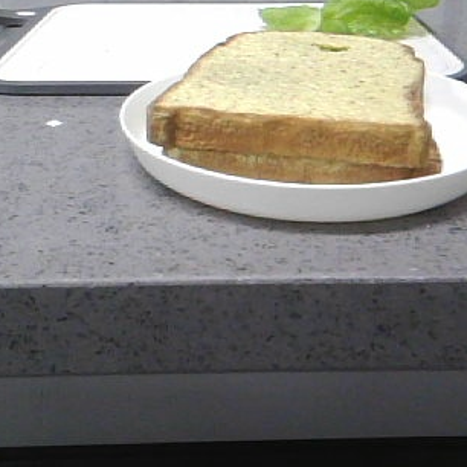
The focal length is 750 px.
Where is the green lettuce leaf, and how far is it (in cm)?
(382, 9), 54.2 cm
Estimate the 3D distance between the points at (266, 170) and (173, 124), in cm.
4.3
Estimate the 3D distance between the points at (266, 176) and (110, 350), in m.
0.10
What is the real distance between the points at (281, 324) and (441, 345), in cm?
5.9
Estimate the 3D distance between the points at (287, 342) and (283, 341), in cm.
0.2
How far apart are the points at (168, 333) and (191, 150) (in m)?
0.08
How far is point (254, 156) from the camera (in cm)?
31.2
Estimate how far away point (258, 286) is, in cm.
26.3
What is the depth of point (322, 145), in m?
0.30
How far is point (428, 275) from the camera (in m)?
0.26
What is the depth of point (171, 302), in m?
0.26
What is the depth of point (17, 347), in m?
0.27
